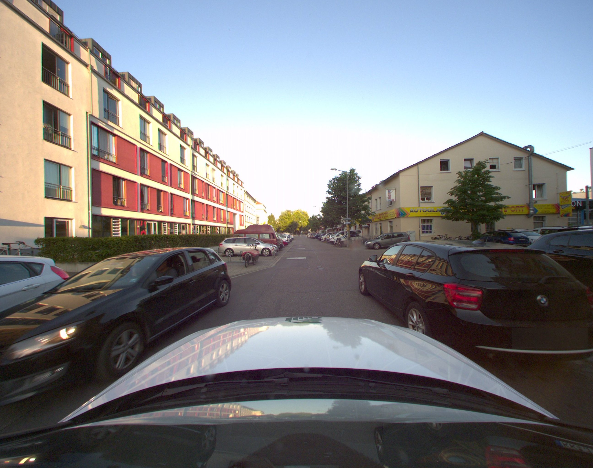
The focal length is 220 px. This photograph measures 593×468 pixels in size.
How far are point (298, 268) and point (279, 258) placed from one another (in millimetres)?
5394

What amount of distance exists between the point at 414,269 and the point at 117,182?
24373mm

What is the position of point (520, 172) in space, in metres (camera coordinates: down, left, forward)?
(-6.36, -23.66, 23.87)

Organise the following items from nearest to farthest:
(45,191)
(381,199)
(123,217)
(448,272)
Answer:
(448,272)
(45,191)
(123,217)
(381,199)

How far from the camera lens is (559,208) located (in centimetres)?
2366

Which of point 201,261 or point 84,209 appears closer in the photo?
point 201,261

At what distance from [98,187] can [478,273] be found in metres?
23.3

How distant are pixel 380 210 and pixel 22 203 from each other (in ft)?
105

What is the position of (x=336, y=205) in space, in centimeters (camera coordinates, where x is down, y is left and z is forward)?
(-325, -423, 2641)

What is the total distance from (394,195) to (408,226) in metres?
3.80

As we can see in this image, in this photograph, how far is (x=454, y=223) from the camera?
2391 centimetres

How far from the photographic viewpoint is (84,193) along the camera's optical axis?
52.3 ft

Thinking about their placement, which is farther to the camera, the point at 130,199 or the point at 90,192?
the point at 130,199

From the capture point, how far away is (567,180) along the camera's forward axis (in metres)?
23.9

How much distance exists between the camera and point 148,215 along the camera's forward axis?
22.7 meters

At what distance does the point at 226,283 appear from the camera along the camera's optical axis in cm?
522

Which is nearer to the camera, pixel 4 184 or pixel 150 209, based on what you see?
pixel 4 184

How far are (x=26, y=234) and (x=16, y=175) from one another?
128 inches

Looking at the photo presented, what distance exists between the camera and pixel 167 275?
11.5ft

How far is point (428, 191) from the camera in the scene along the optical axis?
24220 millimetres

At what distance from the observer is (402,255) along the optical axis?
3.74 meters

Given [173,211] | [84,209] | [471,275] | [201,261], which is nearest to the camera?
[471,275]

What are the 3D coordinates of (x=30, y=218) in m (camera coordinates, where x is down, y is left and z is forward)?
(-0.83, 15.55, 12.77)
